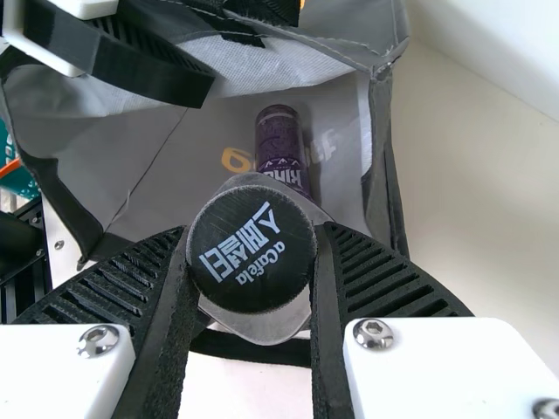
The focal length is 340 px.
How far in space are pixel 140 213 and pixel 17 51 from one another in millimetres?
135

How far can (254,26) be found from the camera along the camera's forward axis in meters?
0.167

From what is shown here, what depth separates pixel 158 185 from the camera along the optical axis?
0.325 m

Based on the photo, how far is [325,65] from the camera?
186 mm

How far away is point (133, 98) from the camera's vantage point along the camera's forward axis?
0.211 m

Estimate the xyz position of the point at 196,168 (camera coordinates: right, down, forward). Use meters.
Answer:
(-0.094, -0.046, 0.385)

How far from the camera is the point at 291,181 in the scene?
0.319 meters

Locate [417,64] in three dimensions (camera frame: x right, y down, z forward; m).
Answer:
(0.179, -0.189, 0.443)

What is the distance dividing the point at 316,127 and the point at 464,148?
0.164m

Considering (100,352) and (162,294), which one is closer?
(100,352)

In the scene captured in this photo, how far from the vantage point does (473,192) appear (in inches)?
13.45

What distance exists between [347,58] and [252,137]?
0.275 meters

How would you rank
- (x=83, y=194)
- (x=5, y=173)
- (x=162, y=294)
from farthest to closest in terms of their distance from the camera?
1. (x=5, y=173)
2. (x=83, y=194)
3. (x=162, y=294)

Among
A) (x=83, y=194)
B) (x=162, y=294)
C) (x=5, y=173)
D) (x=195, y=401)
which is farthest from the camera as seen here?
(x=5, y=173)

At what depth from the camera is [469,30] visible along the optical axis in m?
0.378

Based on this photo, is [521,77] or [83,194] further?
[521,77]

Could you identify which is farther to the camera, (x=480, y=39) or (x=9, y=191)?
(x=9, y=191)

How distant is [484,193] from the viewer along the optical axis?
33.8cm

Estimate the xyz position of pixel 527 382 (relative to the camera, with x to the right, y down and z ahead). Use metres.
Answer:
(0.039, 0.027, 0.053)

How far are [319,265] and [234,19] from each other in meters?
0.131

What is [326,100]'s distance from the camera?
421 mm

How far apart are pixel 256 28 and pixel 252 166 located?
0.239m

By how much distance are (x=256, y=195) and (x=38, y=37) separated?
15.0cm
